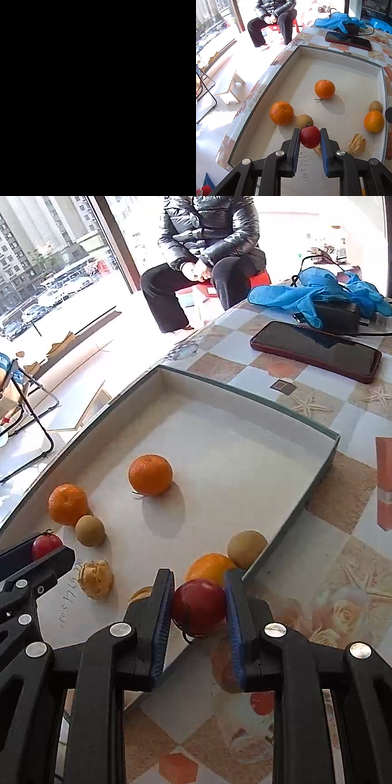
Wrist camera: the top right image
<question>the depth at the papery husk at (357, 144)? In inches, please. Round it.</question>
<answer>Somewhere near 5 in.</answer>
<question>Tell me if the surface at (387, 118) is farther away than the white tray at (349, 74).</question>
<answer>no</answer>
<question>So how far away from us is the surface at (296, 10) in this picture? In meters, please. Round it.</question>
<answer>The camera is 1.18 m from the surface at (296, 10).</answer>
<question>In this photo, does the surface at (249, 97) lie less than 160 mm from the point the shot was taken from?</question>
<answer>no</answer>
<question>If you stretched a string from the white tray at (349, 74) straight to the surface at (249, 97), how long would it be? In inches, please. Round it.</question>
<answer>Roughly 9 in in a straight line.</answer>
